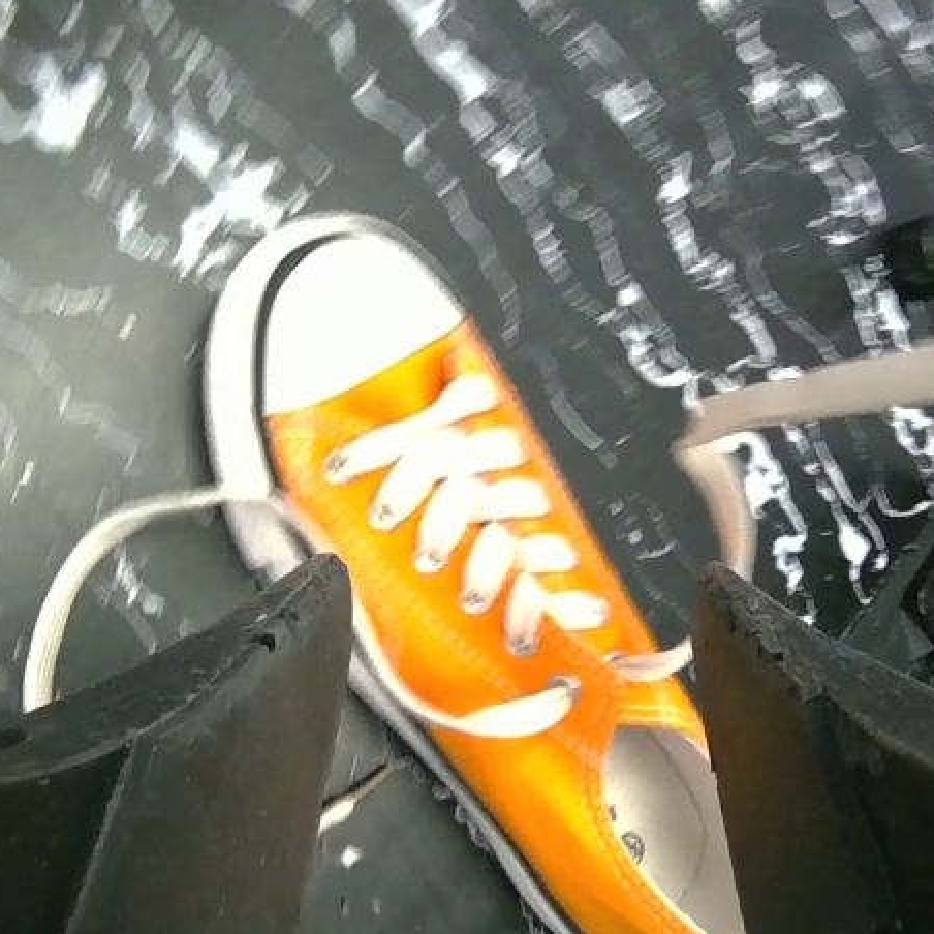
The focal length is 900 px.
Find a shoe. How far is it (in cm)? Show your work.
Pixel: (368, 420)
Edges: (357, 690), (591, 535)
Size in pixels = √((591 - 357)² + (690 - 535)²) = 281 px
Real size ≈ 8.1 cm
Depth = focal length × real size / size in pixels = 900 × 8.1 / 281 = 25.9 cm
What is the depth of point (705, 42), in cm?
39.1
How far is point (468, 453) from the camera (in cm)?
24.5
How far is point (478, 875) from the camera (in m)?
0.28
